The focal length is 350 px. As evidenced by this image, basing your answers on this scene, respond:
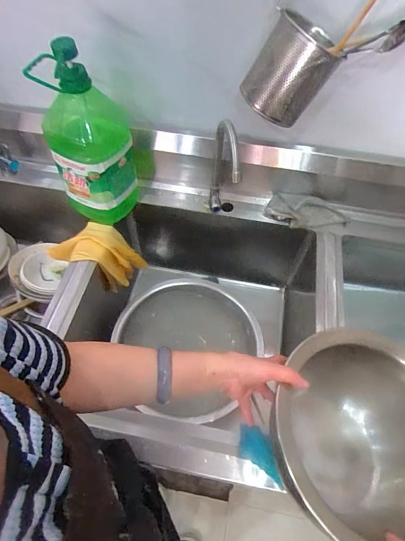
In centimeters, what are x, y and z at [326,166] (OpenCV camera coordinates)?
(29.6, -24.8, 82.9)

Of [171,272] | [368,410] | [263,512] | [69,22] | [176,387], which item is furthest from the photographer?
[263,512]

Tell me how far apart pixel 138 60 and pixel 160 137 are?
6.55 inches

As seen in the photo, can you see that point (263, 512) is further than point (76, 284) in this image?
Yes

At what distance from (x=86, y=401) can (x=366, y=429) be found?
0.44 m

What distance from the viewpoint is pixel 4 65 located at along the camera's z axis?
82.4cm

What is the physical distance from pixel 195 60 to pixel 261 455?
2.516ft

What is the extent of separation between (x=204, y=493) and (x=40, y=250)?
39.33 inches

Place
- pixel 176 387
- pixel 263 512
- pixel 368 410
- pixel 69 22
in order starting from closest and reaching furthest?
pixel 176 387, pixel 368 410, pixel 69 22, pixel 263 512

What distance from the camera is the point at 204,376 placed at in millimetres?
459

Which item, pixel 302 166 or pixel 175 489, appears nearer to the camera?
pixel 302 166

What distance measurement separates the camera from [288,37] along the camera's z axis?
0.56 m

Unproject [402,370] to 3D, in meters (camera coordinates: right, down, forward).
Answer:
(0.300, 0.150, 0.522)

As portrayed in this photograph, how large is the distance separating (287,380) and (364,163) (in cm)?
59.3

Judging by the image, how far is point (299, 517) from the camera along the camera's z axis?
1.20m

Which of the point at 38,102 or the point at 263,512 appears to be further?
the point at 263,512

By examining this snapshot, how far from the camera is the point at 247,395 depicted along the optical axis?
1.685 feet

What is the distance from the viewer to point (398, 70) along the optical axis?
0.68 metres

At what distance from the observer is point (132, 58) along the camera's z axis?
0.75m

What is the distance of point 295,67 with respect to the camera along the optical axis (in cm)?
58.5

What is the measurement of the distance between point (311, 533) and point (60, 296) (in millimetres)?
1121

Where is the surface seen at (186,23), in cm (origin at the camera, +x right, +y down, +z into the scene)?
(-3.1, -47.5, 66.8)

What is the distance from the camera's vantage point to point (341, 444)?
571 mm
